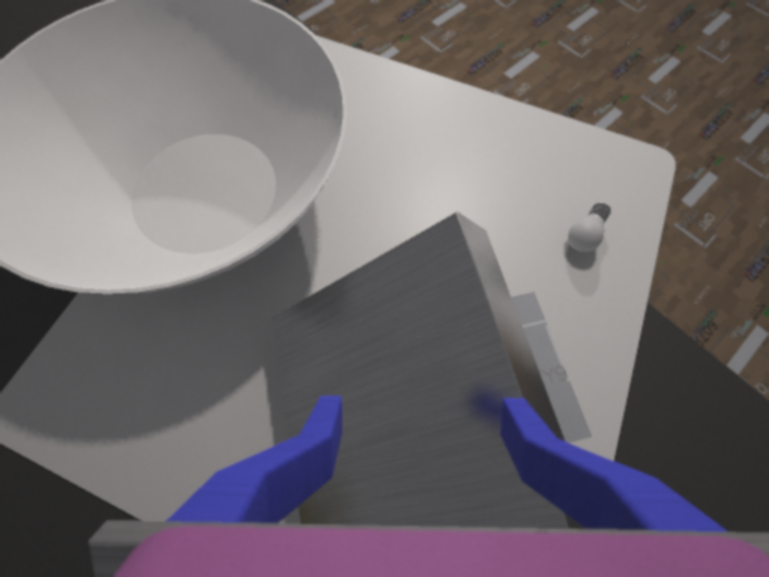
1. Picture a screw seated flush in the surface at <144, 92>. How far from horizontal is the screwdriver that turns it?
42 degrees
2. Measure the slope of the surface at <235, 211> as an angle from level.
0 degrees
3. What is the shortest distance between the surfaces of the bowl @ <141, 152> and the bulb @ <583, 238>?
176 millimeters
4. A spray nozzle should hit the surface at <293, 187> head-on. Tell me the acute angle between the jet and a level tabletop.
43 degrees
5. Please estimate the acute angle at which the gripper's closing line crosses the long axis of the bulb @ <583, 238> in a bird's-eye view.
54 degrees
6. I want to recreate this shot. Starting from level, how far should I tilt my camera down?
68 degrees
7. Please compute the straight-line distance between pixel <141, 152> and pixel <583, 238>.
347 millimeters
